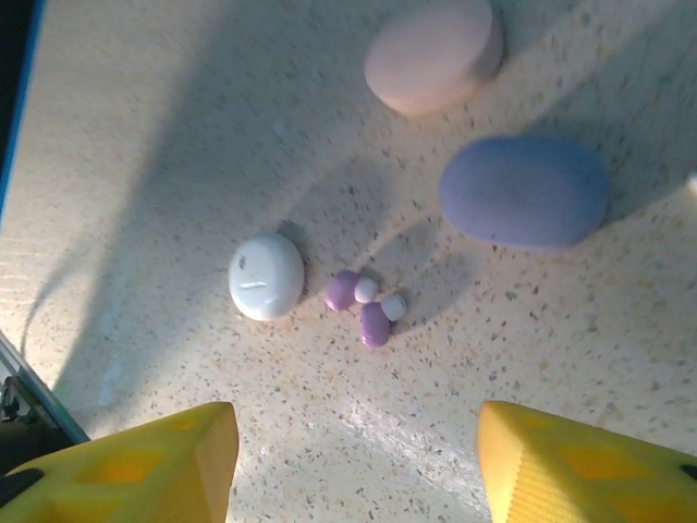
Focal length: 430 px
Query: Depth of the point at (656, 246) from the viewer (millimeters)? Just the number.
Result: 148
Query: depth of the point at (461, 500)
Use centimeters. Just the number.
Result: 18.0
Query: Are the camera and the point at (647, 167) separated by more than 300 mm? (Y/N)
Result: N
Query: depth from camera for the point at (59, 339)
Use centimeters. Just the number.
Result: 41.1
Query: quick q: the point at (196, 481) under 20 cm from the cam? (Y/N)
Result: Y
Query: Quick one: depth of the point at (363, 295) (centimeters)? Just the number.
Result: 20.4
